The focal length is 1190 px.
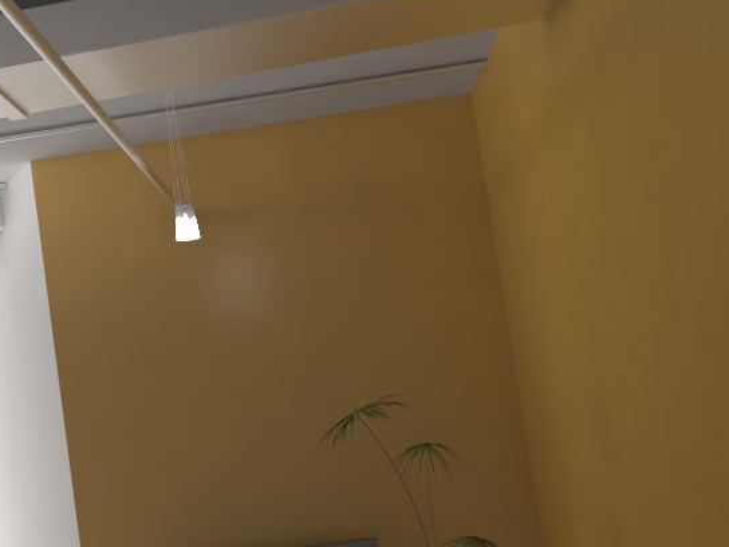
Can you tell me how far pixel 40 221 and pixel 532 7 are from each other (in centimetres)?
536

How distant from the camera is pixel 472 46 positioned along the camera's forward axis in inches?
366

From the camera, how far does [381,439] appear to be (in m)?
10.5

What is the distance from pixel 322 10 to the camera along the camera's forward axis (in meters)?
6.40

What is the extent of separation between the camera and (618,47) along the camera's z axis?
19.4ft

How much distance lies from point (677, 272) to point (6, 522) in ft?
30.1

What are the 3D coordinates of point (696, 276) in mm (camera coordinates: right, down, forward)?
(1413, 17, 5231)

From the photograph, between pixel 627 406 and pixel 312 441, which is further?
pixel 312 441

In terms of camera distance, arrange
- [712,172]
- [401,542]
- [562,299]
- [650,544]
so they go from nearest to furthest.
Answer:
[712,172]
[650,544]
[562,299]
[401,542]

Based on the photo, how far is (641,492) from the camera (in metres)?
6.72

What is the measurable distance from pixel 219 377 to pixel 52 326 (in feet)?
5.17

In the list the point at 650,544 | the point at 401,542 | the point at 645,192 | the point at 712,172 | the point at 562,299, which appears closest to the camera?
the point at 712,172

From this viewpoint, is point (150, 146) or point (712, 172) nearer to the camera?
point (712, 172)

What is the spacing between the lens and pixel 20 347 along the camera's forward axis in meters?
11.4

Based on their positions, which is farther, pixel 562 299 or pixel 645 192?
pixel 562 299

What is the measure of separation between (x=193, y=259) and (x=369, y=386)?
1940mm

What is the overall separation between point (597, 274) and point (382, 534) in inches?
167

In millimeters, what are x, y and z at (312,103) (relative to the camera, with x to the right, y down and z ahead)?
(-448, -1456, 10271)

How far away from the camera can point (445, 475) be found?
1048cm

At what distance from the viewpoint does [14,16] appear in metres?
4.85

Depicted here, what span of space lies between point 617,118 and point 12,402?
7804 millimetres

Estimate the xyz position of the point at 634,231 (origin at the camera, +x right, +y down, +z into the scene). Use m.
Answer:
(1.34, -0.21, 6.10)

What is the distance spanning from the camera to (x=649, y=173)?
570 cm
